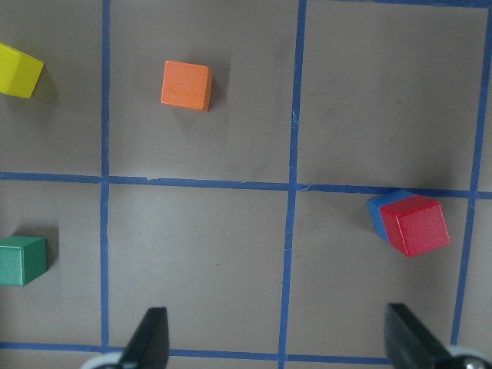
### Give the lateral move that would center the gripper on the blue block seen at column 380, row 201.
right: 0.153 metres

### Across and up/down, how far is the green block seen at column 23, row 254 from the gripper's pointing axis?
left: 0.286 metres, down: 0.051 metres

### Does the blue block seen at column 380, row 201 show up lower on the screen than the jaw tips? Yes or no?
no

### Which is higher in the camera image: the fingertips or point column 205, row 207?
point column 205, row 207

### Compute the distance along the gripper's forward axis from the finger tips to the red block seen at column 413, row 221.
approximately 0.219 metres

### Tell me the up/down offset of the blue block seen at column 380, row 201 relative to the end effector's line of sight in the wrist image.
up: 0.010 metres

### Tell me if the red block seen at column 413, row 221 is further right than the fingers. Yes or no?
yes

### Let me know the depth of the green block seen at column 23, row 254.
approximately 0.431 metres

